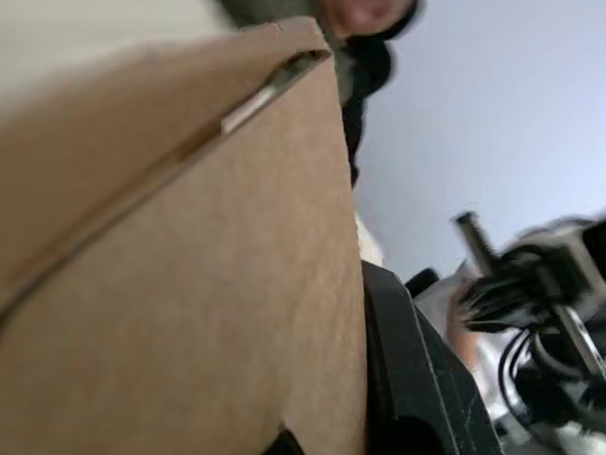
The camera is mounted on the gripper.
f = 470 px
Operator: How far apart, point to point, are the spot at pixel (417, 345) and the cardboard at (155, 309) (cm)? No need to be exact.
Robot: 4 centimetres.
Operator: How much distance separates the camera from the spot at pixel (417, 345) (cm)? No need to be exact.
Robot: 7 centimetres.
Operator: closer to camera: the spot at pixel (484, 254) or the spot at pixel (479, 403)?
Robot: The spot at pixel (479, 403).
